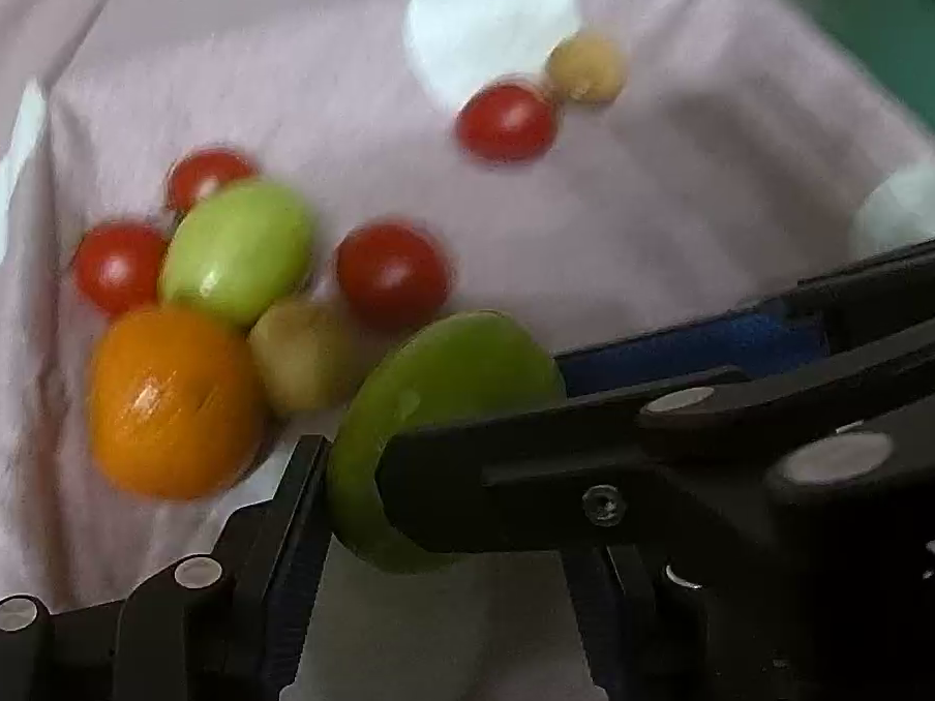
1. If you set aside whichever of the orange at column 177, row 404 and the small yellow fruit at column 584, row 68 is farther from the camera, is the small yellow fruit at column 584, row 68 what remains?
no
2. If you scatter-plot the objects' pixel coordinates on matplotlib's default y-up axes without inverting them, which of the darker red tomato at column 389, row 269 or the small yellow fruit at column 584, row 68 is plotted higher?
the darker red tomato
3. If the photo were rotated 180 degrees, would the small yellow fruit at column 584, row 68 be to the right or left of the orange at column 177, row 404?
left
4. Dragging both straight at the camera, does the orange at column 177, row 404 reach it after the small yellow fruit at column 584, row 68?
no
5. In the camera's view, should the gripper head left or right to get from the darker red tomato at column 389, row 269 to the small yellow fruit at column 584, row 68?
right
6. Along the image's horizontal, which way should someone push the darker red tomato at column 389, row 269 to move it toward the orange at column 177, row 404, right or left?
left
